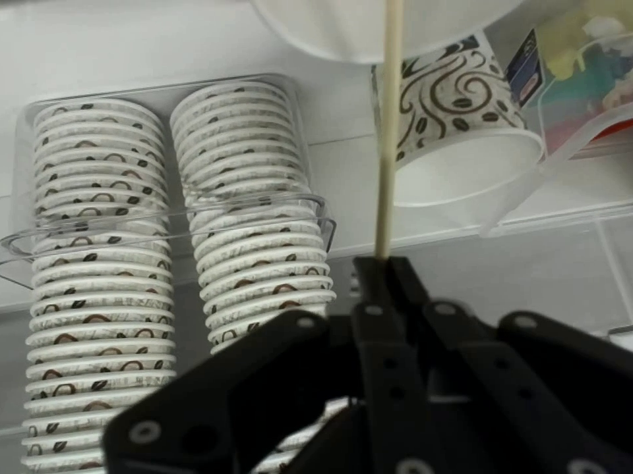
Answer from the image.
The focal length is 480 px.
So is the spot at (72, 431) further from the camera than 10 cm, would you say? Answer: yes
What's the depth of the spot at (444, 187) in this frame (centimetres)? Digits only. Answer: 30.5
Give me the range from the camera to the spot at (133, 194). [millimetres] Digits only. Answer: 308
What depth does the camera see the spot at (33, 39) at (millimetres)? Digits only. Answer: 267
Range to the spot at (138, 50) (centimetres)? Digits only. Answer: 29.1
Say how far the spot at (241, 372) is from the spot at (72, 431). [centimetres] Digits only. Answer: 20.9
